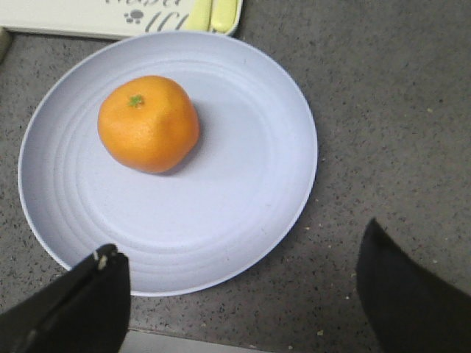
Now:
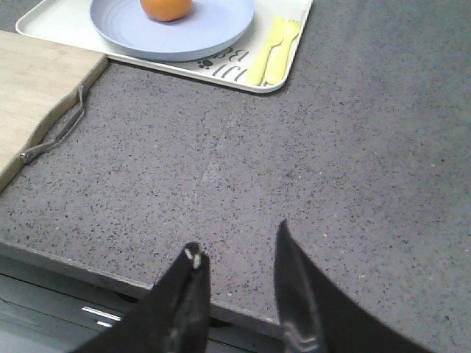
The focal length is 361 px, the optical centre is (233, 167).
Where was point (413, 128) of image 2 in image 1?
[402, 63]
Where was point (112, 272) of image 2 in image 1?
hidden
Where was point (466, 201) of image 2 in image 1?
out of view
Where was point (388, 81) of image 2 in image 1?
[368, 1]
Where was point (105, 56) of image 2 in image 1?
[4, 30]
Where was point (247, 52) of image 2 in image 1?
out of view
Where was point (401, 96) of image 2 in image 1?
[384, 19]
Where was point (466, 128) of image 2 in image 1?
[467, 51]
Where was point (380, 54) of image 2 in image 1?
out of view
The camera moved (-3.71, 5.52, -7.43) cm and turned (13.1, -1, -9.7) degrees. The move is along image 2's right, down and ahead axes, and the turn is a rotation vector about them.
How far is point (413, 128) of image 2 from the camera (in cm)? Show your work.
In image 1: (402, 63)
Lens distortion: small
Without the rotation = (402, 63) rotated by (-13.1, 1, 9.7) degrees = (413, 177)
Shift in y = 177 - 128 = 49 px
Pixels from centre = 177 - 167 = 10 px
Depth = (focal length * move down - pixels from centre * move ahead) / shift = (361 * 5.52 - 10 * (-7.43)) / 49 = (1992.72 - (-74.3)) / 49 = 2067.02 / 49 = 42.2 cm
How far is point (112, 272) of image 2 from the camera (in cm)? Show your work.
In image 1: hidden, so can't triangulate
Estimated depth ≈ 30.2 cm
